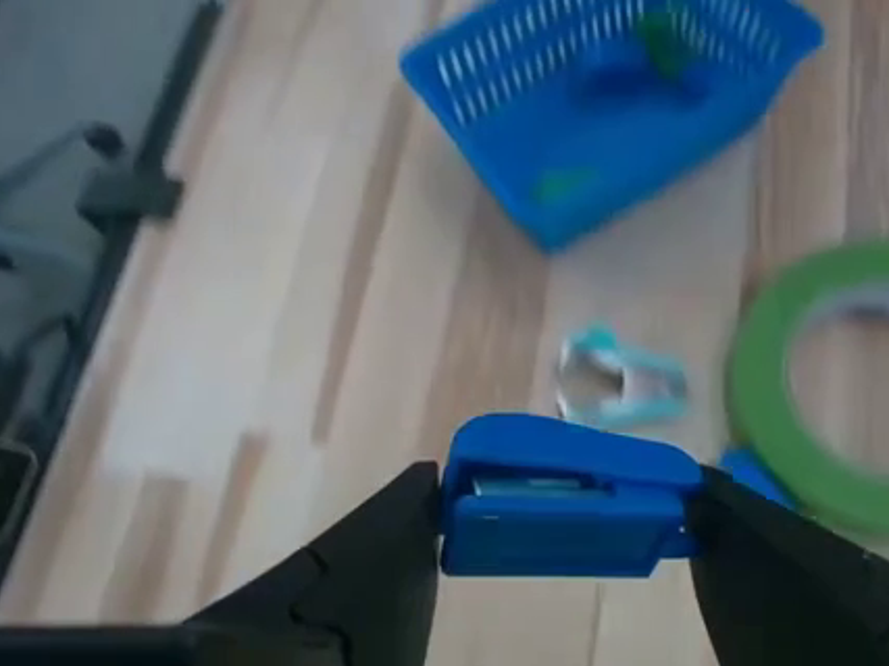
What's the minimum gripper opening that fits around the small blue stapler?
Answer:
0.9 in
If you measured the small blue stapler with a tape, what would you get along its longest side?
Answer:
1.4 in
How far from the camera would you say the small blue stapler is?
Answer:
3.8 in
